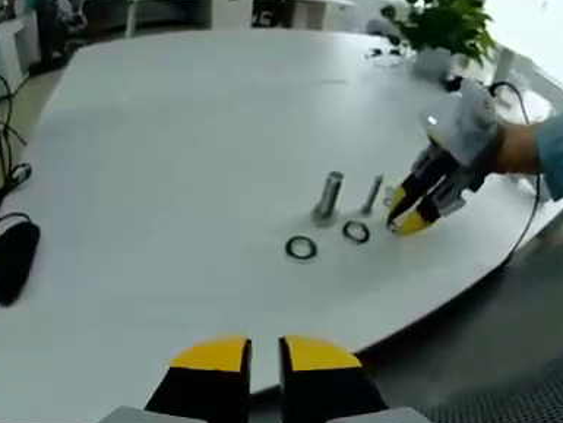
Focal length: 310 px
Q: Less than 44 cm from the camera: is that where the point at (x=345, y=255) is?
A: Yes.
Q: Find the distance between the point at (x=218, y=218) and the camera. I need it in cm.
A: Close to 36.6 cm.
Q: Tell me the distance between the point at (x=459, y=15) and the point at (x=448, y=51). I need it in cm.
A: That's roughly 15.1 cm.
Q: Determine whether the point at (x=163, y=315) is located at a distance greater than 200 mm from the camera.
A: Yes.
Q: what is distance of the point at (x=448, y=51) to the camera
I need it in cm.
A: Looks like 81.3 cm.
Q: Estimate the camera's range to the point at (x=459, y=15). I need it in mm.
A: About 756 mm from the camera.
